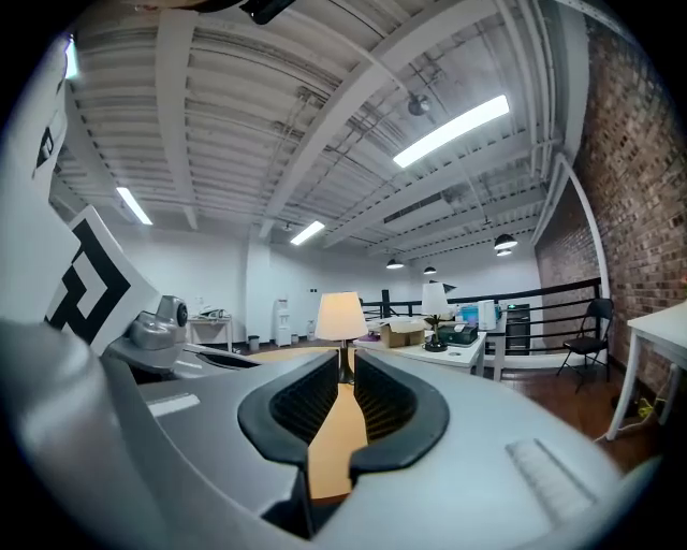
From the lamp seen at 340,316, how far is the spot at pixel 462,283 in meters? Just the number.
5.18

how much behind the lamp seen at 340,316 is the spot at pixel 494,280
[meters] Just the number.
3.00

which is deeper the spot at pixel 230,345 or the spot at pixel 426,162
spot at pixel 230,345

